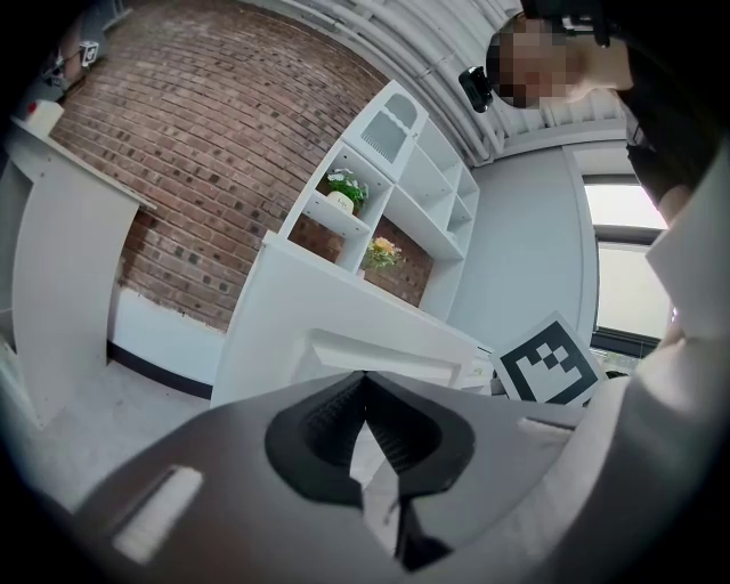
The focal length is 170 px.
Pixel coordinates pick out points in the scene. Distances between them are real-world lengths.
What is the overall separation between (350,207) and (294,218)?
0.799 feet

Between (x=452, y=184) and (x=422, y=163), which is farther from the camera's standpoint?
(x=452, y=184)

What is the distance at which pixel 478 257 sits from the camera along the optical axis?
1.355 metres

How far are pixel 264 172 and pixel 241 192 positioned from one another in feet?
0.475

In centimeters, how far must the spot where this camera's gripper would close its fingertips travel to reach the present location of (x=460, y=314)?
145.6

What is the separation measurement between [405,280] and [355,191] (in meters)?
0.757

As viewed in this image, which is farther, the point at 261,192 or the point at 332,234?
the point at 332,234

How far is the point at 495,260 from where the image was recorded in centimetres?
122.8

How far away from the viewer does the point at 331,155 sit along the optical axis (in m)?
0.525

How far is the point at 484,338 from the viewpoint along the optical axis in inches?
43.91

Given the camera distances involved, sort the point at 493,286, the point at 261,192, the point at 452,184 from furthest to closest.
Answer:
the point at 493,286
the point at 452,184
the point at 261,192

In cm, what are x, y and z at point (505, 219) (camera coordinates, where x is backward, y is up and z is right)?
(-123.8, 62.4, 128.0)

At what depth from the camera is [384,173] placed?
0.647 metres

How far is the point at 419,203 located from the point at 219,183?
1.165m

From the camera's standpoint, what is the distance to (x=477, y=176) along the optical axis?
1593 millimetres

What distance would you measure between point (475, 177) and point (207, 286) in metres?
2.592

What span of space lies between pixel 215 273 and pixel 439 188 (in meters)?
1.316

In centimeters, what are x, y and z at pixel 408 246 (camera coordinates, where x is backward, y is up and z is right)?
(-119.7, 29.9, 32.1)

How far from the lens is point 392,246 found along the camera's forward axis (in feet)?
2.531

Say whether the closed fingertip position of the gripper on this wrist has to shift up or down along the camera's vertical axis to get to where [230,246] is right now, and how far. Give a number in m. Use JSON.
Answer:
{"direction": "up", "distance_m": 0.239}

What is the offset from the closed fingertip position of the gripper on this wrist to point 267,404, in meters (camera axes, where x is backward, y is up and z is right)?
(0.056, 0.009, -0.045)

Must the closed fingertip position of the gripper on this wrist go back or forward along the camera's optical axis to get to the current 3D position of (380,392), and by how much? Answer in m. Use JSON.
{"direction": "back", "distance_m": 0.030}

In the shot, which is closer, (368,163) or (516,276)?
(368,163)

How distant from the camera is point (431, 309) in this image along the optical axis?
1112 millimetres

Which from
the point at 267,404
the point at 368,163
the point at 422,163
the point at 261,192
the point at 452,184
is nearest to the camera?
the point at 267,404

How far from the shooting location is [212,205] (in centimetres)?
57.0

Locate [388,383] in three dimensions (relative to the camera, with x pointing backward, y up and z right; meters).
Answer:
(-0.080, -0.048, 0.012)
